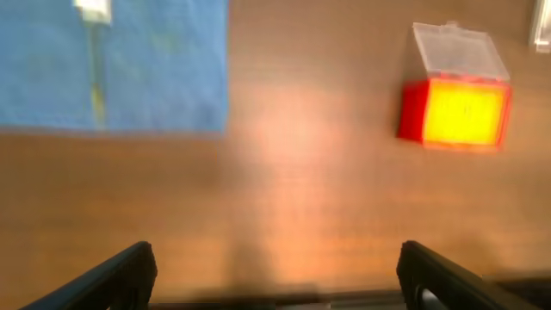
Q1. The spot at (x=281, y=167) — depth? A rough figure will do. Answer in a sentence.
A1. The distance from the camera to the spot at (x=281, y=167) comes out to 398 mm.

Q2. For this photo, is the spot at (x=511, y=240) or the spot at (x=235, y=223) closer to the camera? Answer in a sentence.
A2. Between the spot at (x=511, y=240) and the spot at (x=235, y=223), the lens is nearest to the spot at (x=235, y=223).

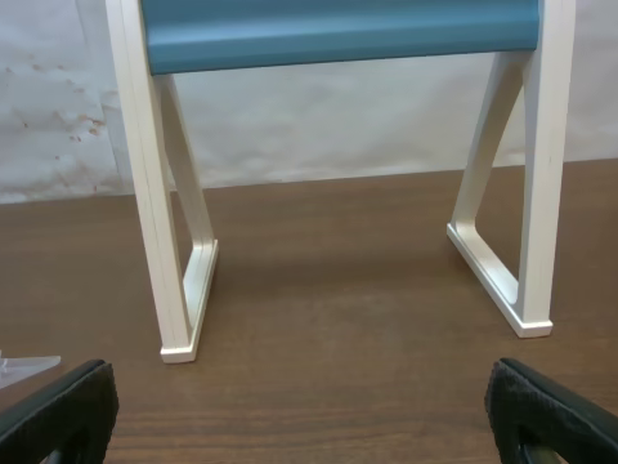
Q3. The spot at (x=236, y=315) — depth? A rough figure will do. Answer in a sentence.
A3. The distance from the camera to the spot at (x=236, y=315) comes out to 380 mm.

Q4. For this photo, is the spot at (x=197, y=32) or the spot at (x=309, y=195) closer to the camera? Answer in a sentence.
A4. Between the spot at (x=197, y=32) and the spot at (x=309, y=195), the lens is nearest to the spot at (x=197, y=32).

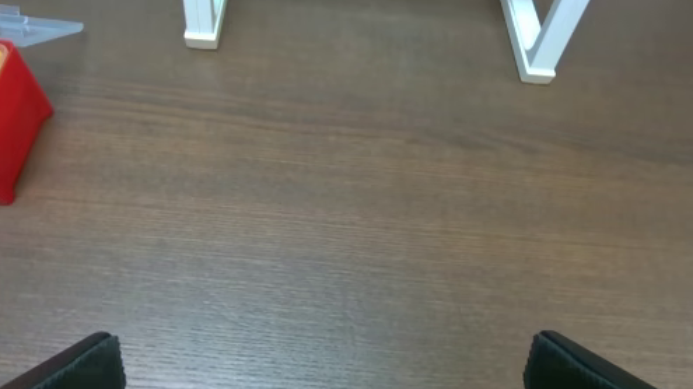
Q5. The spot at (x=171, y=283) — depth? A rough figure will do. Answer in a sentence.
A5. The distance from the camera to the spot at (x=171, y=283) comes out to 274 mm.

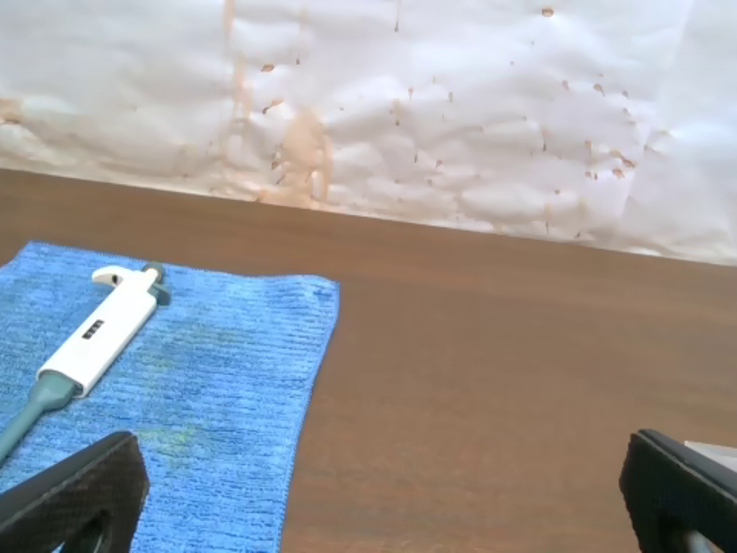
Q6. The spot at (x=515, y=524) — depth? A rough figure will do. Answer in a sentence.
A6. The distance from the camera to the spot at (x=515, y=524) comes out to 278 mm.

